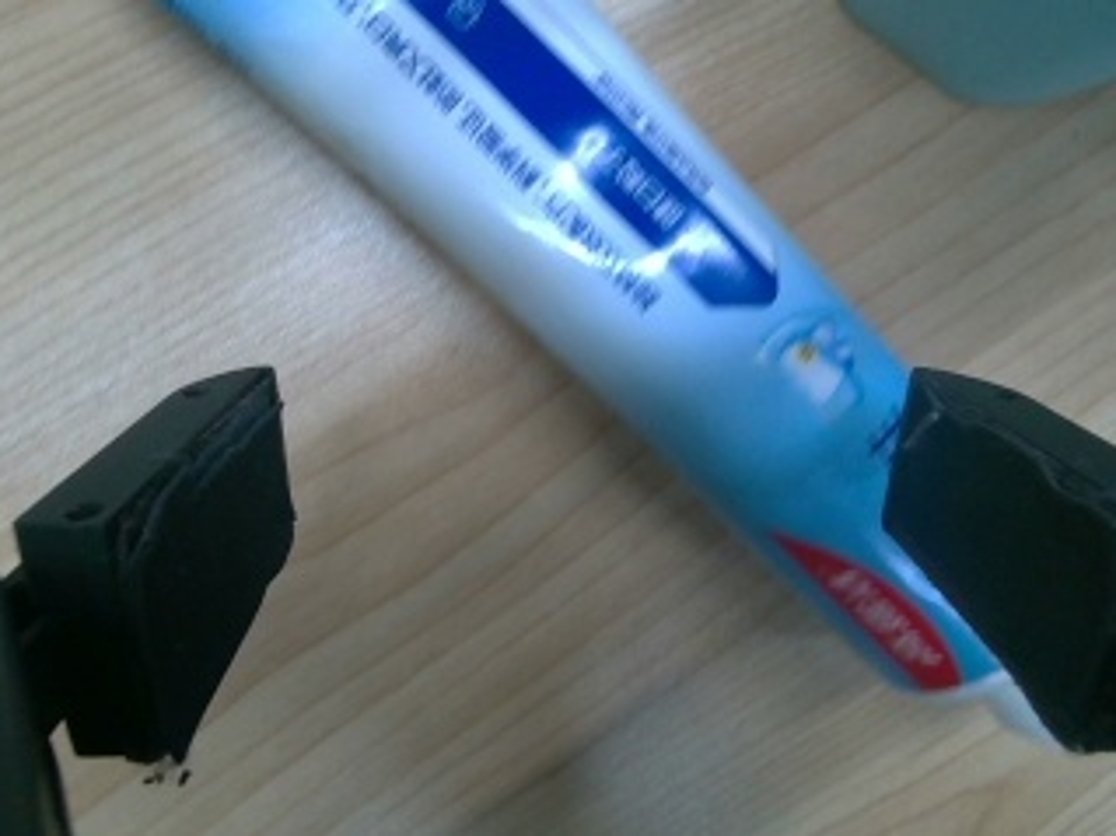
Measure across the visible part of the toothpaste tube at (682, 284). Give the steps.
Real size ≈ 3.7 cm
Opposite edges: (589, 384), (759, 202)
Apparent size = √((759 − 589)² + (384 − 202)²) = 249 px
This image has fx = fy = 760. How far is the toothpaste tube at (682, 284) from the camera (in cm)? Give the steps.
Depth = focal length × real size / apparent size = 760 × 3.7 / 249 = 11.3 cm
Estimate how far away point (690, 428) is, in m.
0.12
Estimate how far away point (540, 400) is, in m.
0.14
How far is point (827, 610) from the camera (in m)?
0.12
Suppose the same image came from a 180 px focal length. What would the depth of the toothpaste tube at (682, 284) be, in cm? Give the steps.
Depth = focal length × real size / apparent size = 180 × 3.7 / 249 = 2.7 cm
